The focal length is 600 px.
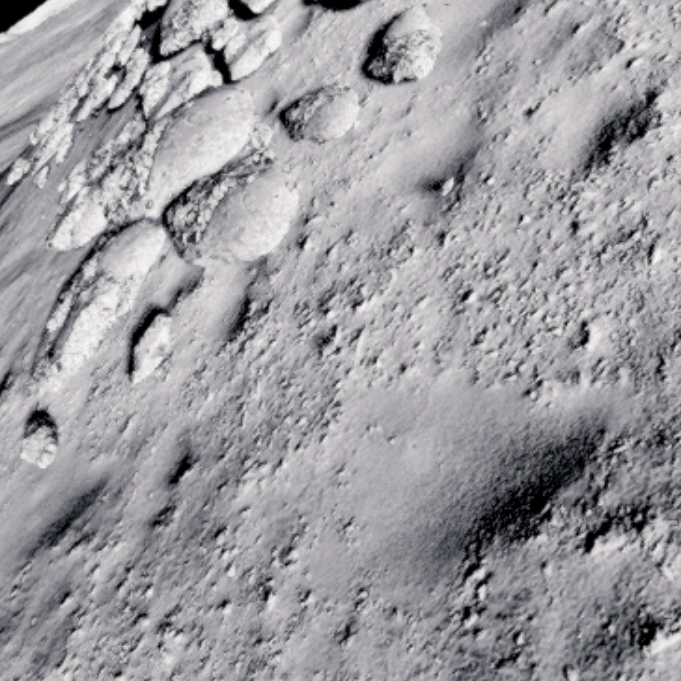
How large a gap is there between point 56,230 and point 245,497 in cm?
597

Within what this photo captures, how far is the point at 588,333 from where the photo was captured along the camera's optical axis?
11.2ft

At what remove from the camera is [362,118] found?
5.67m

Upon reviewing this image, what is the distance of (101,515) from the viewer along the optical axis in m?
5.05

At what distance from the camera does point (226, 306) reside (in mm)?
5563

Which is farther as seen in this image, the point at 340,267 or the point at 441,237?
the point at 340,267

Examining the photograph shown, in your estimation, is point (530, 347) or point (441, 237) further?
point (441, 237)

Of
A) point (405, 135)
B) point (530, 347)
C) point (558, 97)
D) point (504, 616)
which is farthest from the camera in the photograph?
point (405, 135)

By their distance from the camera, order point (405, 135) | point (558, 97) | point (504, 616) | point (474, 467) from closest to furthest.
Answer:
1. point (504, 616)
2. point (474, 467)
3. point (558, 97)
4. point (405, 135)

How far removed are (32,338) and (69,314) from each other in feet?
3.17

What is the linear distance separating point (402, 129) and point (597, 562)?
386 cm

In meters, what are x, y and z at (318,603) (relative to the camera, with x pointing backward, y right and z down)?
(-3.44, -0.13, 1.48)

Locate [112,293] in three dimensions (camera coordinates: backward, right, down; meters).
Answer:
(-6.64, -2.58, -0.54)

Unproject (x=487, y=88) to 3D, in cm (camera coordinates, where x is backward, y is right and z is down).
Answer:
(-488, 121, -209)

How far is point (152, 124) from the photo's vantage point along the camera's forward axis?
772 centimetres

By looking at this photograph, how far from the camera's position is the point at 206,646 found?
3.70m

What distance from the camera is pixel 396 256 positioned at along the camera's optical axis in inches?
181

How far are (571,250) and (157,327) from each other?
12.6 feet

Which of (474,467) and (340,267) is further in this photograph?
(340,267)

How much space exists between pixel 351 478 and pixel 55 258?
278 inches

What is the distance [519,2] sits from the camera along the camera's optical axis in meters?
5.13

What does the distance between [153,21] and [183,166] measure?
24.9 ft

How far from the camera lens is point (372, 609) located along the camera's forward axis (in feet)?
10.6
